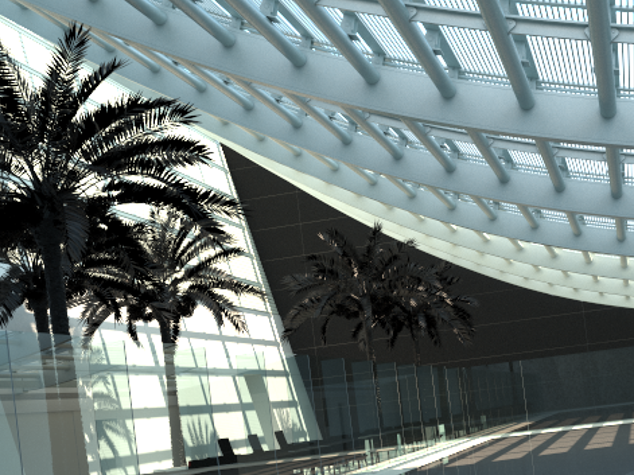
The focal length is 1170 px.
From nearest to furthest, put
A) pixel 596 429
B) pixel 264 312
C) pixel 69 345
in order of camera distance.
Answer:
pixel 69 345
pixel 596 429
pixel 264 312

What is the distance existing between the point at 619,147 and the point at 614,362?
29.6 m

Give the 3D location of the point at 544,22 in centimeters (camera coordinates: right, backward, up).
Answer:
(212, -1113, 198)

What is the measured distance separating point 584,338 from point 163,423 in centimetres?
3034

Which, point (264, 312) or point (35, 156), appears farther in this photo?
point (264, 312)

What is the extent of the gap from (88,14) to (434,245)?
79.8 ft

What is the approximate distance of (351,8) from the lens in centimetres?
1167

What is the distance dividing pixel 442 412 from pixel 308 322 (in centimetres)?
1025

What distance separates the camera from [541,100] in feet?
46.0

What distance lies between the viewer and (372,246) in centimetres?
3324

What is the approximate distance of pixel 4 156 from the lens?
15.5m

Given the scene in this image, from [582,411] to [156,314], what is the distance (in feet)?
65.7

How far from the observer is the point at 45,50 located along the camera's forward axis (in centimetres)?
3456

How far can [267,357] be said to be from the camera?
2067 centimetres

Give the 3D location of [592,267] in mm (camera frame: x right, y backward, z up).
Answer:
(7461, -31462, -797)

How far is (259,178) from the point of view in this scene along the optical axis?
47.8 m

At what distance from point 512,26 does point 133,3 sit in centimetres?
528

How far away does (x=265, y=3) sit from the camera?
1349cm

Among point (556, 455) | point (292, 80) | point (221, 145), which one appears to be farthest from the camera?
point (221, 145)

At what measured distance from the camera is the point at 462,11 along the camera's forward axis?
1130 centimetres

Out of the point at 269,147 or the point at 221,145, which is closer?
the point at 269,147

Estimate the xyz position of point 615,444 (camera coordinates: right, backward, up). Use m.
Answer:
(6.89, -26.34, -4.76)

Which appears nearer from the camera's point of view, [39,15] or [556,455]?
[39,15]
